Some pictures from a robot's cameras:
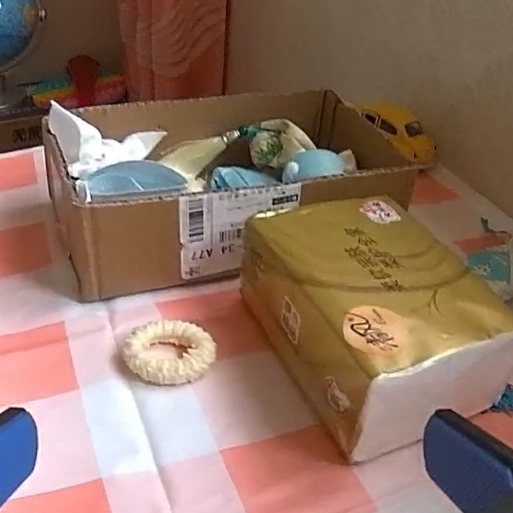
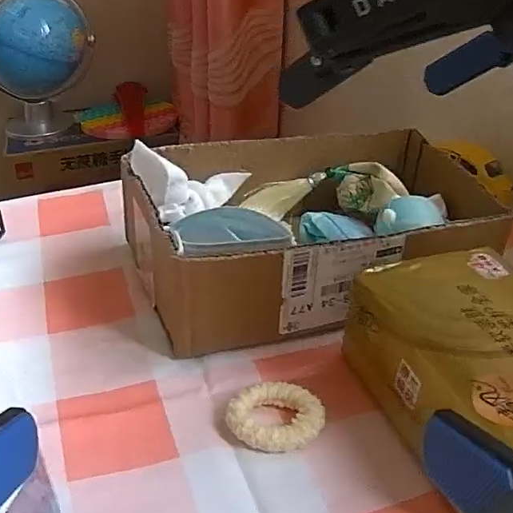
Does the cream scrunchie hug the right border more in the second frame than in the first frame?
yes

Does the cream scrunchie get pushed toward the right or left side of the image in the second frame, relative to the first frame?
right

